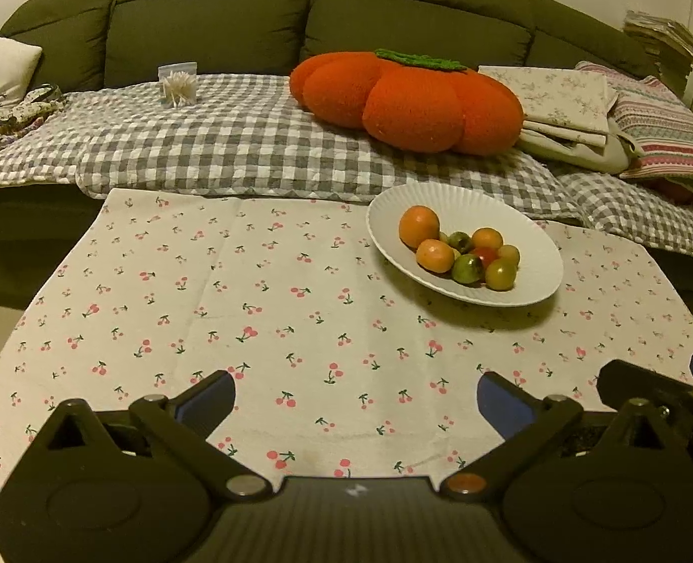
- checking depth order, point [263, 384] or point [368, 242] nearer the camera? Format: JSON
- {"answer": "point [263, 384]"}
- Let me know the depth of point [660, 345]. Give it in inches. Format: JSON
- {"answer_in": 12.3}
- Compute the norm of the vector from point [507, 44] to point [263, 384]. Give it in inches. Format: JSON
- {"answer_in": 37.7}
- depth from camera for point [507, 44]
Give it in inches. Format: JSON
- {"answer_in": 29.5}
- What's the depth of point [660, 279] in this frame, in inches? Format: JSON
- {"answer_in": 15.6}
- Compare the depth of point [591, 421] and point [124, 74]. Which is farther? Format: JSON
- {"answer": "point [124, 74]"}
